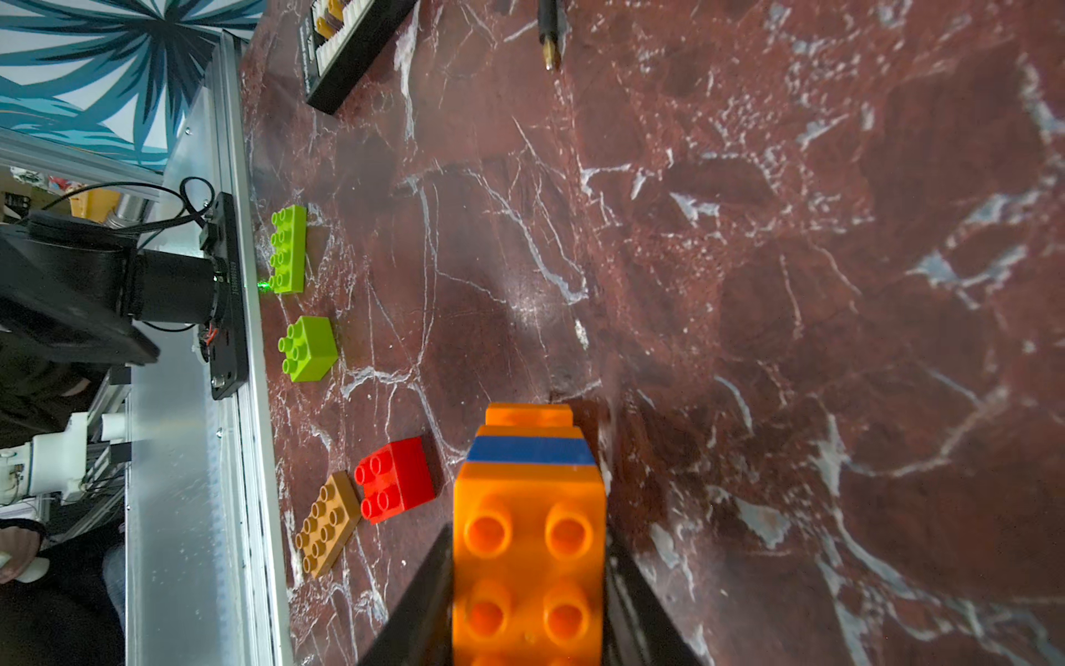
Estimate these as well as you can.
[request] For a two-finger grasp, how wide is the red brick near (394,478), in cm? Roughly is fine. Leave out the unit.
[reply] 4
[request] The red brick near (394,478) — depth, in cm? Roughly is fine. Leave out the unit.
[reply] 19
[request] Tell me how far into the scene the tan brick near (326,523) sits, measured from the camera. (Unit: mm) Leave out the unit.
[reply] 240
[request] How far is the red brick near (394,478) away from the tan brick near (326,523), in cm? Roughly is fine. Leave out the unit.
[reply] 10
